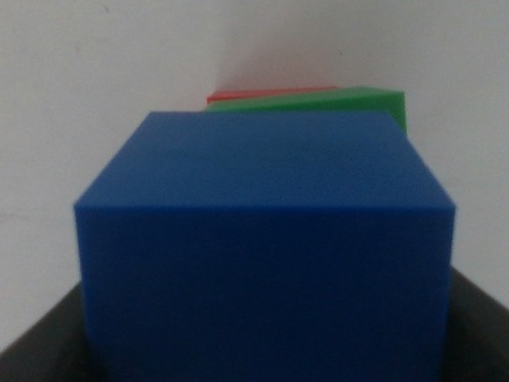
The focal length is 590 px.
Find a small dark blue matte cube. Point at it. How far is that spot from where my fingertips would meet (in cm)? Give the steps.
Where the fingertips would meet: at (276, 291), depth ≈ 11.9 cm
Small dark blue matte cube: at (265, 218), depth ≈ 9.0 cm
Ahead = object depth - fingertip depth = 9.0 - 11.9 = -2.9 cm
Right of the fingertips ≈ -0.3 cm
Down from the fingertips ≈ -1.8 cm
Straight-line distance = √(ahead² + right² + down²) = √((-2.9)² + (-0.3)² + (-1.8)²) = 3.4 cm
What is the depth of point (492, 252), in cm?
24.6
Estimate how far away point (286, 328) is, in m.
0.096
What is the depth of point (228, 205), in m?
0.090
